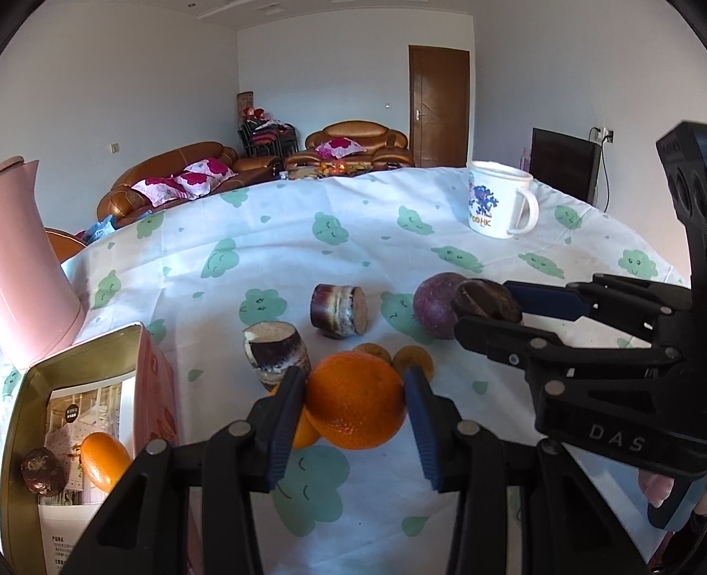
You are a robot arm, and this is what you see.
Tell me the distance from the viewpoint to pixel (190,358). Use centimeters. 19.7 centimeters
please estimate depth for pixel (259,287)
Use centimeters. 27.6 centimeters
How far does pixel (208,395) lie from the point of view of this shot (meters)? 0.170 meters
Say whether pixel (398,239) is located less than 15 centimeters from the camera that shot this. no
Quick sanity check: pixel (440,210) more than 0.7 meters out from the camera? no
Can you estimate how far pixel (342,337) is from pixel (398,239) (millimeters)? 185 millimeters
